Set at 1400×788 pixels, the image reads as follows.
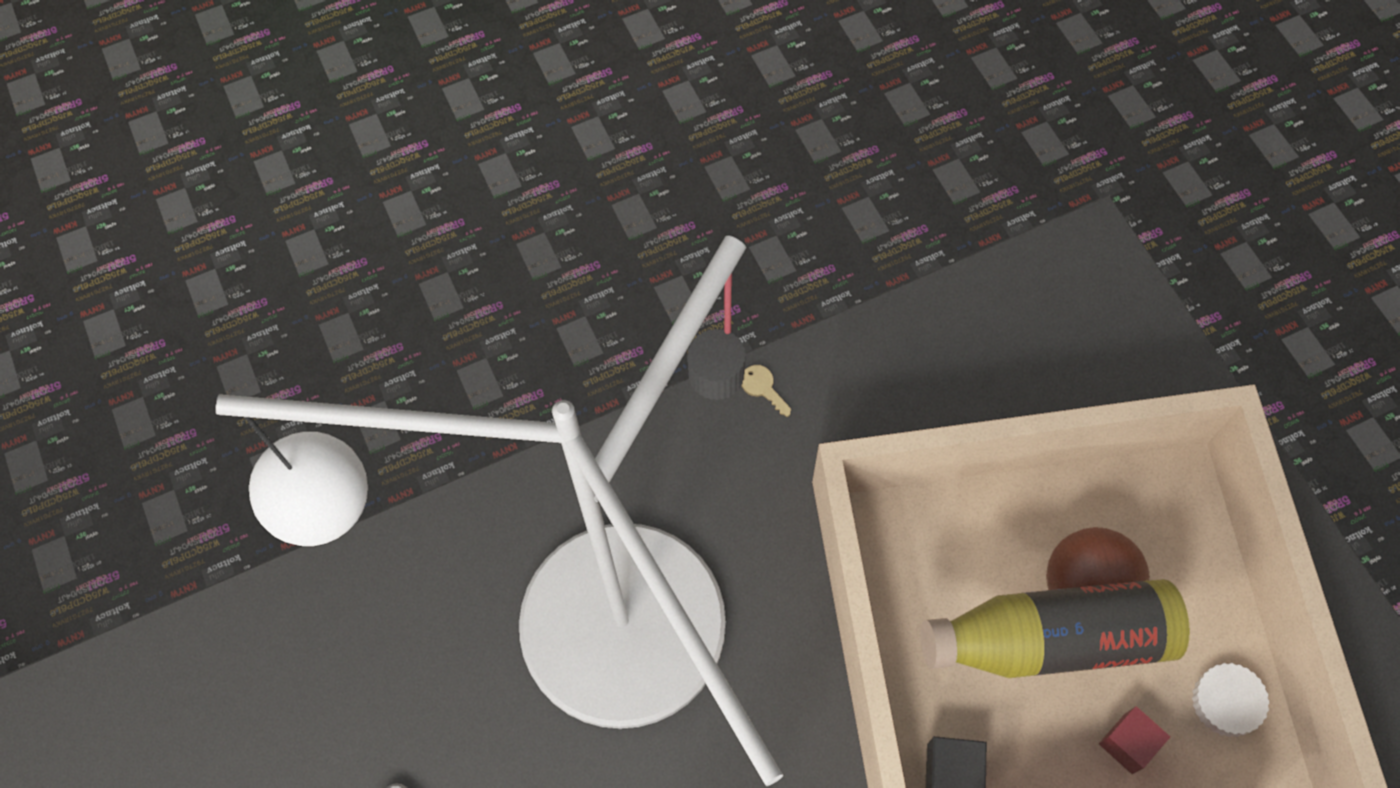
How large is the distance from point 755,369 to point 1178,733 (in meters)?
0.385

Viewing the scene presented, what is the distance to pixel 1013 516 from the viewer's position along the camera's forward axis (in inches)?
38.31

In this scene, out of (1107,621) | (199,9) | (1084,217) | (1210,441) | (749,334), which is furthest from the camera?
(199,9)

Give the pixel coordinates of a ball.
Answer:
(309, 489)

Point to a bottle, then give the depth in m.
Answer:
[1063, 630], 0.832 m

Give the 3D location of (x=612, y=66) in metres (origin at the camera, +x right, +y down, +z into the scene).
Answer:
(-0.138, -0.518, 2.167)

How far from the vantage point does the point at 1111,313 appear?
3.407 feet

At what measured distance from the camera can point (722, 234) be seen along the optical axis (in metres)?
2.043

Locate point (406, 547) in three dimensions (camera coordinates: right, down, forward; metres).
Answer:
(-0.209, 0.109, 0.974)

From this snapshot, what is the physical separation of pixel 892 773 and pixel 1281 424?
1292mm

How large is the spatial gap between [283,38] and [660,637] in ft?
5.247

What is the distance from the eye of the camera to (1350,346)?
76.95 inches

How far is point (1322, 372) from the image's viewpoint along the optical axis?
1939 millimetres

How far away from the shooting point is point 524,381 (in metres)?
1.953

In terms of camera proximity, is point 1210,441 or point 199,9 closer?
point 1210,441

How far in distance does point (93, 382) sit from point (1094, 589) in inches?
62.11

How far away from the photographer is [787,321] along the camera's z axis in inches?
78.12

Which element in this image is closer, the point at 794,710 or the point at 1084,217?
the point at 794,710

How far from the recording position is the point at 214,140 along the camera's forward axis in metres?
2.123
